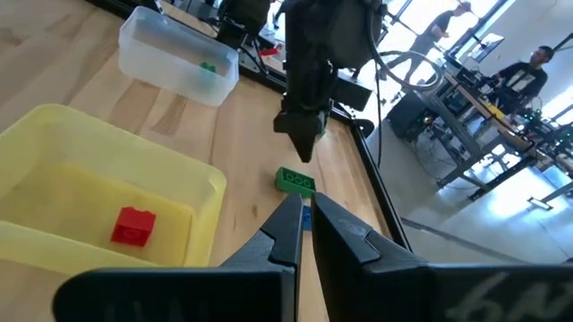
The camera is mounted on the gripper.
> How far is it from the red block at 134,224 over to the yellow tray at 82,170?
9.9 cm
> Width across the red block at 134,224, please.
3.1 cm
